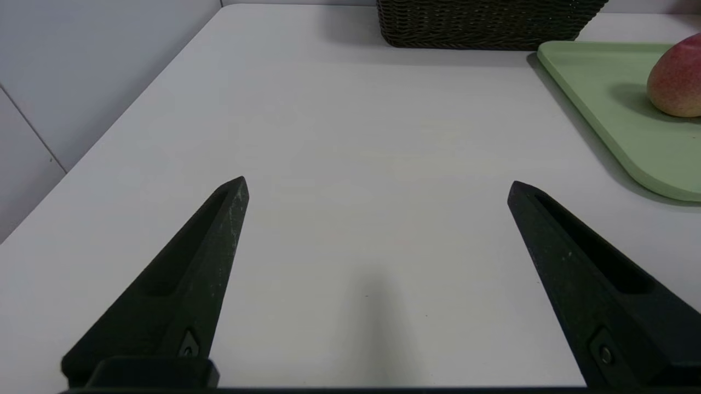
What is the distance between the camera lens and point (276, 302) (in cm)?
18.9

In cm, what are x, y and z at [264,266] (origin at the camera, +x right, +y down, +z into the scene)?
(-5.0, 3.9, 20.6)

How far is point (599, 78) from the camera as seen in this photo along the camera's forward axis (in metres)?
0.370

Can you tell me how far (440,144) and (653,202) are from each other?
0.500 feet

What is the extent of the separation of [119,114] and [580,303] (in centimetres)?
39.2

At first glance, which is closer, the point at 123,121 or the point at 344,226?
the point at 344,226

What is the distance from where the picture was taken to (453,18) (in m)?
0.398

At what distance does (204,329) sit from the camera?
0.083 m

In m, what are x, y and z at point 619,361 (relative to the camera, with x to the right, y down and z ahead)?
(0.056, 0.034, 0.072)

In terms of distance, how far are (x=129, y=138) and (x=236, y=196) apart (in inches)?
9.50

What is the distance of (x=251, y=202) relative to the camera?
0.242 m

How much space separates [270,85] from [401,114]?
5.53 inches

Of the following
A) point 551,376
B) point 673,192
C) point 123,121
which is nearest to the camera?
point 551,376

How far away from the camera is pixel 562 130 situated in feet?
1.002

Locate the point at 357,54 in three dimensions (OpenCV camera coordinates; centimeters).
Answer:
(0.9, -17.1, 41.6)

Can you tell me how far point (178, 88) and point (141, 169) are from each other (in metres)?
0.129

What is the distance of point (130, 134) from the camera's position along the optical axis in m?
0.298

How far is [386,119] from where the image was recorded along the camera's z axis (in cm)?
31.8

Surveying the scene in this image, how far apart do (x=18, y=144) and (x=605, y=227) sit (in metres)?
0.397

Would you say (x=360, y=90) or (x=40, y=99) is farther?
(x=360, y=90)

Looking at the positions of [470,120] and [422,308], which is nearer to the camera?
[422,308]

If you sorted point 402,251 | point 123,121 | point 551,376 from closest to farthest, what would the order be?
point 551,376
point 402,251
point 123,121

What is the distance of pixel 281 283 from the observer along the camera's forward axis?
0.648 feet
